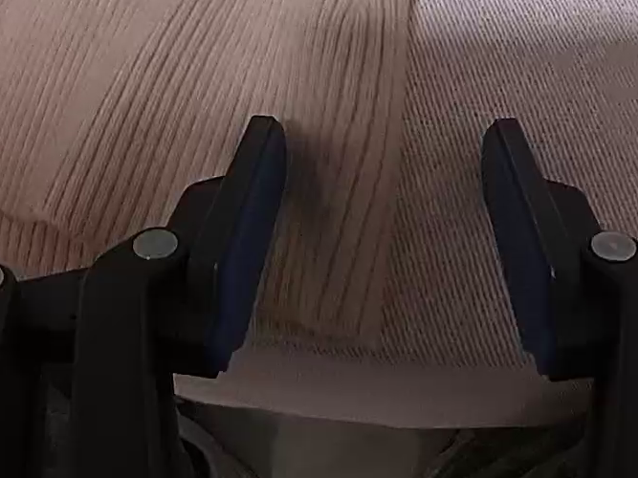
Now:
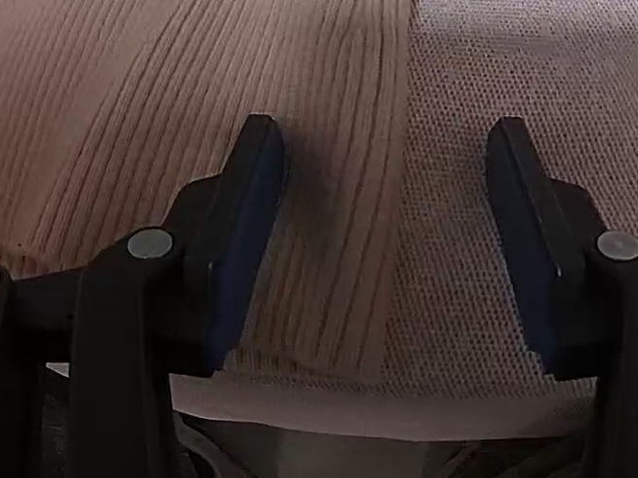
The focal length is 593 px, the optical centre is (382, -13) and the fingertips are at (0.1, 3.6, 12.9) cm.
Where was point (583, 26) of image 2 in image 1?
[575, 12]
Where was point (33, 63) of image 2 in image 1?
[48, 42]
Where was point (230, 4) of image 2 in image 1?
out of view
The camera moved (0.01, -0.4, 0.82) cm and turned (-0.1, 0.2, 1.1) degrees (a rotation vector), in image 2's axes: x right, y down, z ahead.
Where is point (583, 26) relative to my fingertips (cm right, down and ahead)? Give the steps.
Same point in image 1: (575, 12)
Lens distortion: small
Without the rotation = (575, 12) rotated by (0.1, -0.2, -1.1) degrees = (573, 7)
Parallax in y = 7 − 26 = -19 px
Pixels from centre = 7 − (-13) = 20 px
Depth = (focal length × move down − pixels from centre × move ahead) / parallax = (593 × (-0.4) − 20 × 0.82) / (-19) = (-237.2 − 16.4) / (-19) = -253.6 / (-19) = 13.3 cm
Right of the camera ≈ 4.7 cm
Down from the camera ≈ 0.9 cm
Offset = (right, down, depth) − fingertips = (4.7, 0.9, 13.3) − (0.1, 3.6, 12.9) = (4.6, -2.7, 0.4) cm
Would the fingertips close on that exact spot? no
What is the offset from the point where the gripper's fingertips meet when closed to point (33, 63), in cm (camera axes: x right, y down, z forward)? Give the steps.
Same point in image 1: (48, 42)
Lens distortion: too large to triangulate
Depth ≈ 14.0 cm
Right of the camera ≈ -9.4 cm
Down from the camera ≈ 2.1 cm
Offset = (right, down, depth) − fingertips = (-9.4, 2.1, 14.0) − (0.1, 3.6, 12.9) = (-9.5, -1.5, 1.1) cm
Would the fingertips close on that exact spot? no
